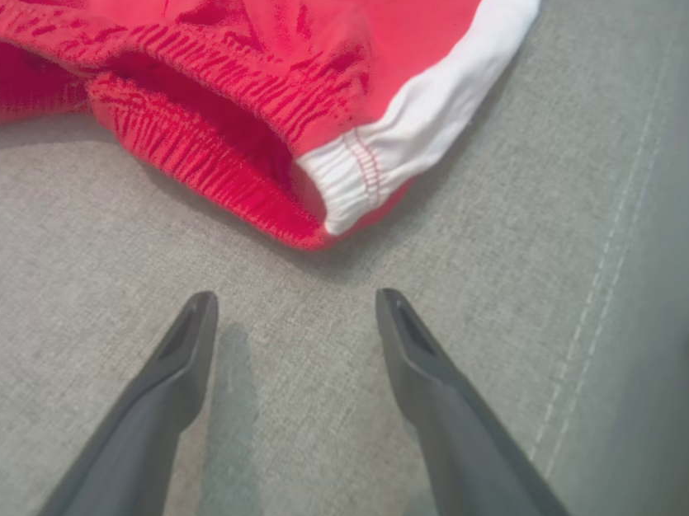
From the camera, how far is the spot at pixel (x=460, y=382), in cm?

Approx. 7.5cm

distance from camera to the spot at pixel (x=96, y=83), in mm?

Approx. 116mm

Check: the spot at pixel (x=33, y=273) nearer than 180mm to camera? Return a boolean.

True

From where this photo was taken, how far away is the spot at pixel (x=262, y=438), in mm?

Approx. 99mm

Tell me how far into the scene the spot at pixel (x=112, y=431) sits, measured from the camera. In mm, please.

Approx. 62mm

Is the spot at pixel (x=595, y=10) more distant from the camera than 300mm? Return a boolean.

False

